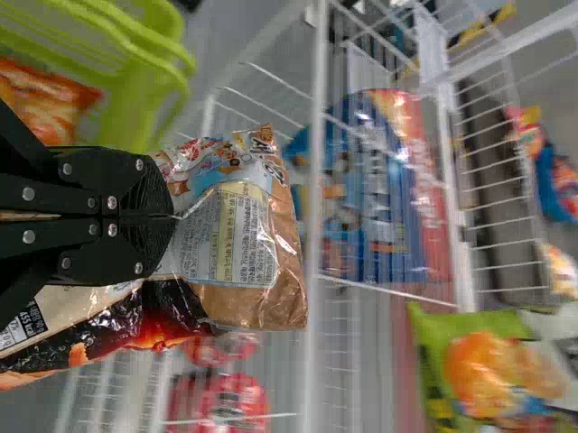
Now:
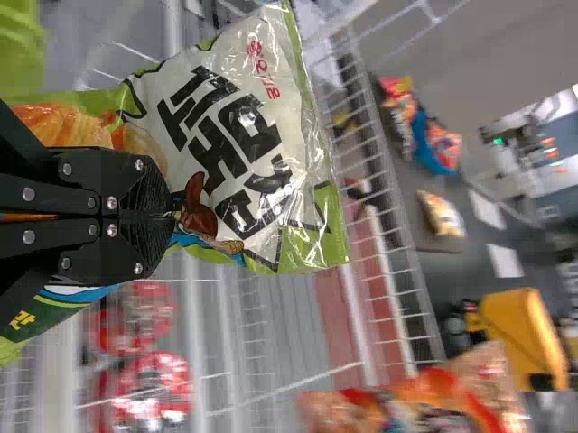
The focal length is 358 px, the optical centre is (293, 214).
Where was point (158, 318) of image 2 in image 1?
[244, 340]
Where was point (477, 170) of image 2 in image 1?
out of view
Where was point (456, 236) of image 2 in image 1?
[573, 298]
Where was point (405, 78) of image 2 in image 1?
[532, 107]
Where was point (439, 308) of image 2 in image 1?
hidden
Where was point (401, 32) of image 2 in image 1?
[537, 56]
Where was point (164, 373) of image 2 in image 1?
[244, 397]
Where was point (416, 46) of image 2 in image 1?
[554, 73]
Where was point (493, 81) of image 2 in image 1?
out of view
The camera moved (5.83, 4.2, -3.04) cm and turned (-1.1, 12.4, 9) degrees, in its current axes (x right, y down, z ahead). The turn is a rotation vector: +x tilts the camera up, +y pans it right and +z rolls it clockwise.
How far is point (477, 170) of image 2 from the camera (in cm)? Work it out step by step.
Match in image 1: out of view, so can't triangulate
Estimated depth: about 567.1 cm
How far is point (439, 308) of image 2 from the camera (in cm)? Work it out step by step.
Match in image 1: hidden, so can't triangulate
Estimated depth: about 313.8 cm
